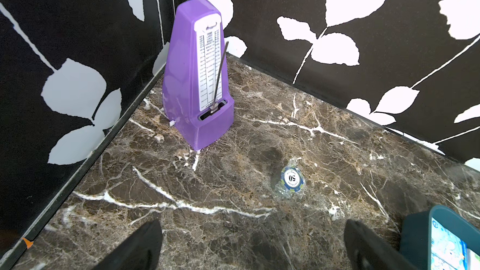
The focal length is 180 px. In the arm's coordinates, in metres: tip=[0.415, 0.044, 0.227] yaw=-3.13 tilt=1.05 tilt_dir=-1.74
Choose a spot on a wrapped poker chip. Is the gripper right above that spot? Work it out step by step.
Wrapped poker chip: pixel (291, 179)
Going straight down, the gripper lands at: (215, 241)
Gap right in the picture ≈ 0.105 m
Gap up in the picture ≈ 0.079 m
Picture right, in the arm's axes = (cos(yaw), sin(yaw)) = (cos(-3.13), sin(-3.13)) = (-1.000, -0.012)
Picture up, in the arm's axes = (-sin(yaw), cos(yaw)) = (0.012, -1.000)
Move = gap right × picture right + gap up × picture up = 0.105 × (-1.000, -0.012) + 0.079 × (0.012, -1.000) = (-0.104, -0.080) m
Goal = tip + move = (0.415, 0.044) + (-0.104, -0.080) = (0.311, -0.036) m
Length of the move = √((-0.104)² + (-0.080)²) = 0.131 m
Lined up (within 0.02 m)? 0.131 ≥ 0.02, so no
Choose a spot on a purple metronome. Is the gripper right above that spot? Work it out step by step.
Purple metronome: pixel (197, 75)
Going straight down, the gripper lands at: (215, 241)
Gap right in the picture ≈ -0.053 m
Gap up in the picture ≈ 0.161 m
Picture right, in the arm's axes = (cos(yaw), sin(yaw)) = (cos(-3.13), sin(-3.13)) = (-1.000, -0.012)
Picture up, in the arm's axes = (-sin(yaw), cos(yaw)) = (0.012, -1.000)
Move = gap right × picture right + gap up × picture up = -0.053 × (-1.000, -0.012) + 0.161 × (0.012, -1.000) = (0.055, -0.160) m
Goal = tip + move = (0.415, 0.044) + (0.055, -0.160) = (0.470, -0.116) m
Length of the move = √(0.055² + (-0.160)²) = 0.169 m
Lined up (within 0.02 m)? 0.169 ≥ 0.02, so no
